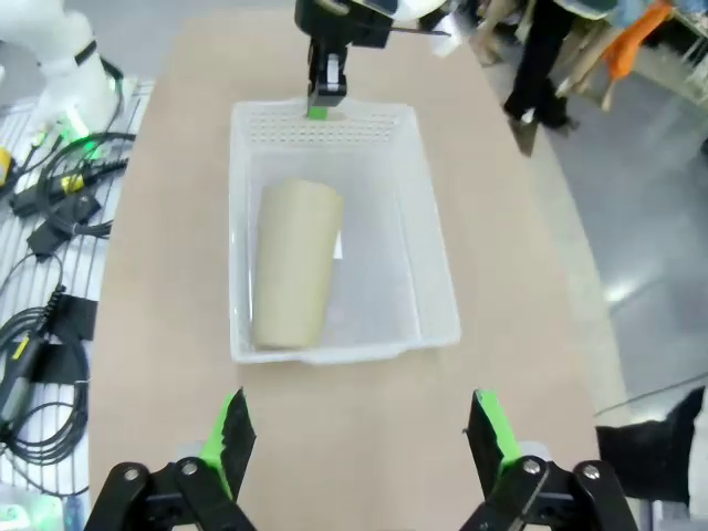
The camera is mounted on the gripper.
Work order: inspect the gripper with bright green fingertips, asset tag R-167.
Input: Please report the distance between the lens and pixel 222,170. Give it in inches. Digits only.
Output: 19.1
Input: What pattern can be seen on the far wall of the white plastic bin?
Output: It has a grid of small perforations.
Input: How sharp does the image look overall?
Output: It looks slightly soft, with little fine detail.
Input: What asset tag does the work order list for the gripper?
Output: The work order lists asset tag R-167.
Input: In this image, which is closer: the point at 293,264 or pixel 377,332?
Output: point at 293,264
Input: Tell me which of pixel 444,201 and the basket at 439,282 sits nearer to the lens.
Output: basket at 439,282
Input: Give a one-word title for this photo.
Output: Robotics
